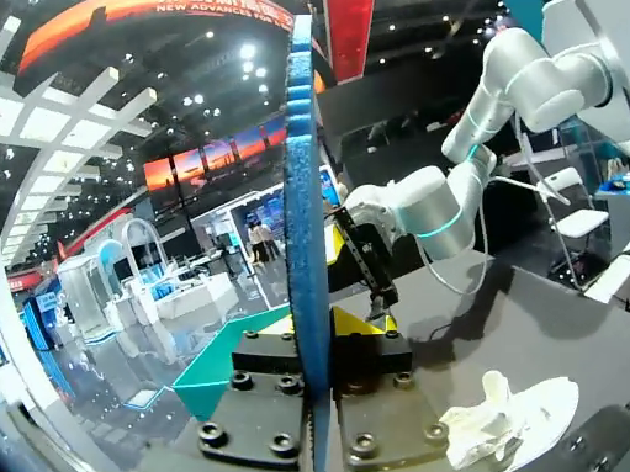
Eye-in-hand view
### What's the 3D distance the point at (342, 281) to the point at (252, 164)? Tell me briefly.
Best guess: 7.10 m.

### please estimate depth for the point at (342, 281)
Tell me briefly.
0.32 m.

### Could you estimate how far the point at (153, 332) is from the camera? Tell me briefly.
The depth is 4.42 m.

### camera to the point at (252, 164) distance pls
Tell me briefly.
Roughly 6.89 m from the viewpoint.

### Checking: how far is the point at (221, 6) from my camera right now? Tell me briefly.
Maybe 2.92 m.

